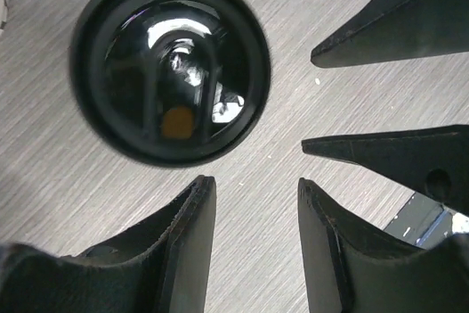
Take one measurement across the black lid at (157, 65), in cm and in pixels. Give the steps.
True size ≈ 8.3 cm
Opposite edges: (70, 59), (270, 74)
Apparent size = sqrt((270 - 70)^2 + (74 - 59)^2) = 201 px
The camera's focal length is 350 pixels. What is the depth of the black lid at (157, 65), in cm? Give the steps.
Distance from the camera = focal length * true size / apparent size = 350 * 8.3 / 201 = 14.5 cm
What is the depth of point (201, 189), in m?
0.124
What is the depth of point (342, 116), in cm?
33.6
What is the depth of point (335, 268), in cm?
7.5
